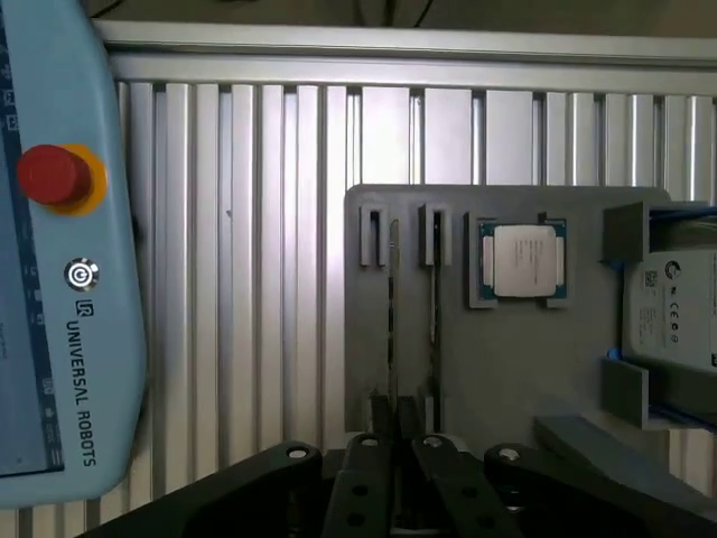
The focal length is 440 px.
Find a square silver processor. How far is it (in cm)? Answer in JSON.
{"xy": [523, 254], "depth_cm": 25.6}
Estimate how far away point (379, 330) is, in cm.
26.7
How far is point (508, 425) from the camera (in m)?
0.27
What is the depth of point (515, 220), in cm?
26.9
